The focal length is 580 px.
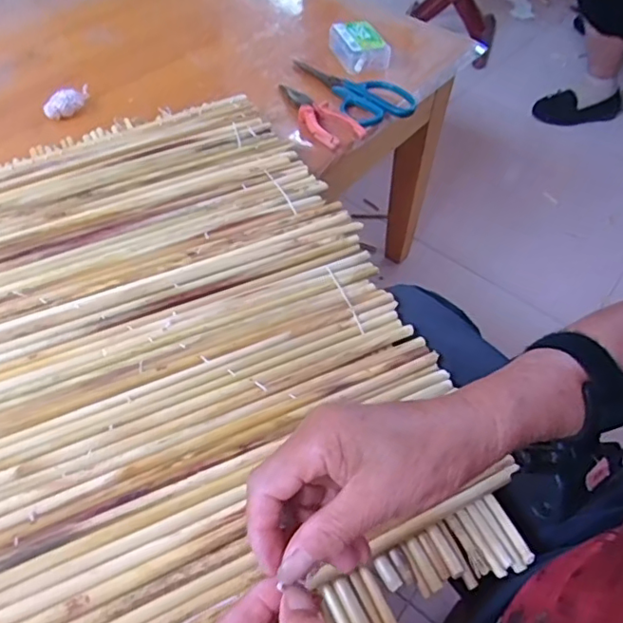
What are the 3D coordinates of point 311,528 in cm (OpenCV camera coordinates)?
(0.0, 9.8, 26.2)

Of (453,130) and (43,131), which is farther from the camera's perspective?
(453,130)

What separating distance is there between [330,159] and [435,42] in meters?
0.310

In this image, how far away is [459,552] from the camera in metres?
0.408

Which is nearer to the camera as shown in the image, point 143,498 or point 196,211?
point 143,498

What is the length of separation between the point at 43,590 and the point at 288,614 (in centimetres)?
17.7

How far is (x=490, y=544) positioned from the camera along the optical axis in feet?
1.349

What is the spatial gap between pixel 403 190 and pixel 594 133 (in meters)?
0.588

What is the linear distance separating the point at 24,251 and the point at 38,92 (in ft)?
0.866

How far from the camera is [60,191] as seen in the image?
0.552 metres

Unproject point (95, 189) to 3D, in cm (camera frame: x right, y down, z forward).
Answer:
(-20.9, -11.8, 56.0)

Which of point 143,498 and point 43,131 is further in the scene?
point 43,131

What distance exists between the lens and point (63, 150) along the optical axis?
23.53 inches

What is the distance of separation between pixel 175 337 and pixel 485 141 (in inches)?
40.38

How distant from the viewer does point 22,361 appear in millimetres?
437

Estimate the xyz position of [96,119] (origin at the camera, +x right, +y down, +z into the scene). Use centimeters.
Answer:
(-24.7, -22.1, 66.6)

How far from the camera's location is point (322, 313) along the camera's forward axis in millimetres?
497

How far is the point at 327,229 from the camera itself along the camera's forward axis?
1.839ft

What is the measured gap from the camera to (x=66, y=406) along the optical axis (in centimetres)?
41.8

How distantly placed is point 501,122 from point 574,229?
31.0 centimetres

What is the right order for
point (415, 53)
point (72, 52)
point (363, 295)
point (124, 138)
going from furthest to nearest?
point (415, 53) > point (72, 52) > point (124, 138) > point (363, 295)

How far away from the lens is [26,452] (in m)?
0.393

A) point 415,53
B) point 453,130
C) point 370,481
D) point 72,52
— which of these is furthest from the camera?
point 453,130
